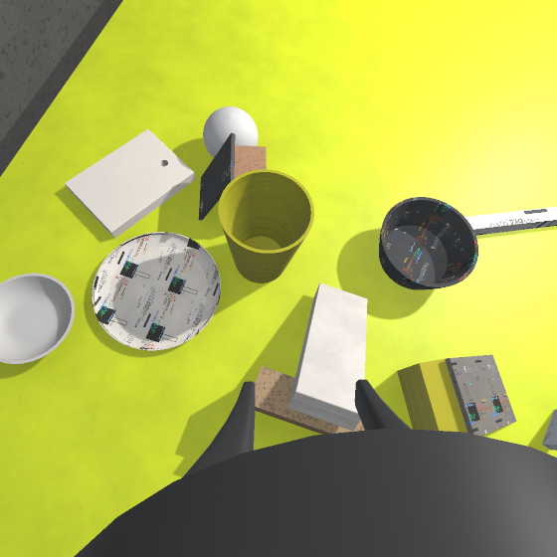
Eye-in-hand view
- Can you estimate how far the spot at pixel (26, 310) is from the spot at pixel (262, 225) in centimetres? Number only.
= 27
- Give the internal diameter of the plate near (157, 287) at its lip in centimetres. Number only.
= 13
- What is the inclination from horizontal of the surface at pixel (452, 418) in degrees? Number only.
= 0
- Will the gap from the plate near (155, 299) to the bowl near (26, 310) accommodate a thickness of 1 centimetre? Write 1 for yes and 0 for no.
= 1
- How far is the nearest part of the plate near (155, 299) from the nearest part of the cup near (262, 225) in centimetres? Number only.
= 2
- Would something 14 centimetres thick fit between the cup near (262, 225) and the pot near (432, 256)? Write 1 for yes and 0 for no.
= 0
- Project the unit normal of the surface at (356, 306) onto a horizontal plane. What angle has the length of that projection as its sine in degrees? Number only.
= 34
